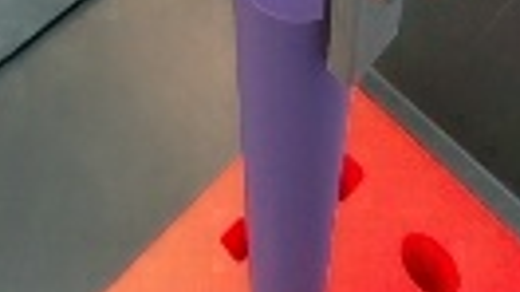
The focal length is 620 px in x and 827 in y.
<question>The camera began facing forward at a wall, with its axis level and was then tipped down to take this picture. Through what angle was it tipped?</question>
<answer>approximately 54 degrees</answer>
